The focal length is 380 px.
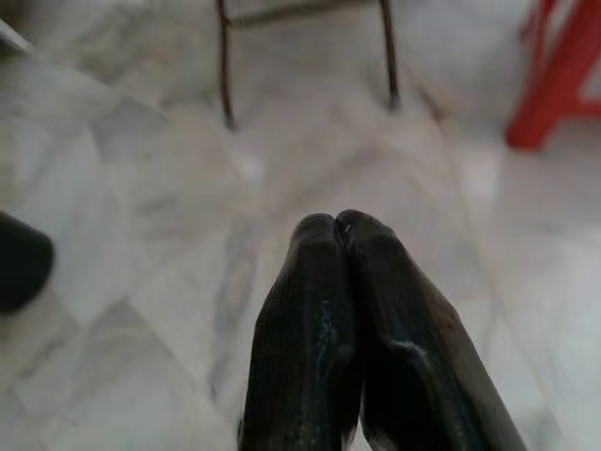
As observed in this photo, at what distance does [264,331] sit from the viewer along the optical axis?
0.202 feet

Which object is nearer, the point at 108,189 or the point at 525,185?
the point at 525,185

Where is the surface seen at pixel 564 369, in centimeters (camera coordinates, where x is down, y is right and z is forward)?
(23.5, 41.5, 59.0)

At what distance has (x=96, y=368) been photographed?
0.834 meters

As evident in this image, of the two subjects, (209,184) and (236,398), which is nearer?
(236,398)

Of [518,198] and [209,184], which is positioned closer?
[518,198]

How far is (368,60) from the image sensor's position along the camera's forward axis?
0.927 meters

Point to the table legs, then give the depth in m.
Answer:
(226, 66), 0.897 m

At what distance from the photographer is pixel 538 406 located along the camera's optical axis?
0.580 meters

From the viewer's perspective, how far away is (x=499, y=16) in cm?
87.9

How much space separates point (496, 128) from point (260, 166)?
0.524m

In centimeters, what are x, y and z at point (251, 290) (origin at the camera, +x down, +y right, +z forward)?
(14.8, -10.0, 79.0)

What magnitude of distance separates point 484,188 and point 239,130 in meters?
0.581

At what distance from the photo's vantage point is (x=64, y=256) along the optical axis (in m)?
0.974

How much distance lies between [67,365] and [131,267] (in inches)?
10.09

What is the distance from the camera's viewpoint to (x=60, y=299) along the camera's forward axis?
0.927 metres

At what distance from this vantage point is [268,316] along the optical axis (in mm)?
63

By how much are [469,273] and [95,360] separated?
809 millimetres
